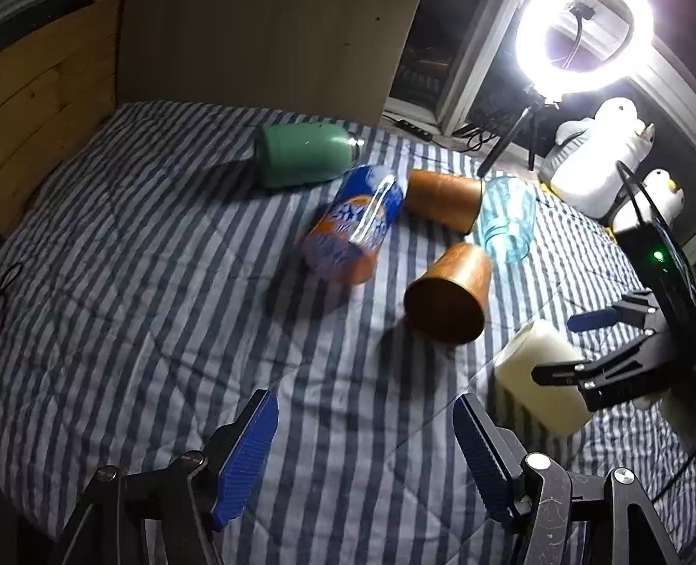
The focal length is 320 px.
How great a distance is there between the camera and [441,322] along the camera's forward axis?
0.945 feet

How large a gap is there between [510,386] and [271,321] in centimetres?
22.5

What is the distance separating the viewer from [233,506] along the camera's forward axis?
0.068 meters

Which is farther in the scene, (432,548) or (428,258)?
(428,258)

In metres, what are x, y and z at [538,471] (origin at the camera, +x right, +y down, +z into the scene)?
(0.050, 0.049, 0.062)

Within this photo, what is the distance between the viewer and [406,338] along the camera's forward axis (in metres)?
0.285

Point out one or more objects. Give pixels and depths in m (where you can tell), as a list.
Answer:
- ring light (582,34)
- white cup (548,406): 0.230 m

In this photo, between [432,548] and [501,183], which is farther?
[501,183]

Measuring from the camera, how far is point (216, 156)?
0.391m

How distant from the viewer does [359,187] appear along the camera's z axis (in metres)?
0.301

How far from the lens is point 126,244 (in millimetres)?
286

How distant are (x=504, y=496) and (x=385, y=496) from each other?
174 millimetres

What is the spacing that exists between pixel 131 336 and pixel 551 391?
0.375 m

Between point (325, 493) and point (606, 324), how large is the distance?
28.9 centimetres

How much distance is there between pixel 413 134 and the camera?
548mm

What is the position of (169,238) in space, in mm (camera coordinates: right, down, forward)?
(-190, -50, 301)

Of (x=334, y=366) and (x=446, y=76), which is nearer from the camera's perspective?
(x=334, y=366)

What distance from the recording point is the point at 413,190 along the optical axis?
35.2 cm
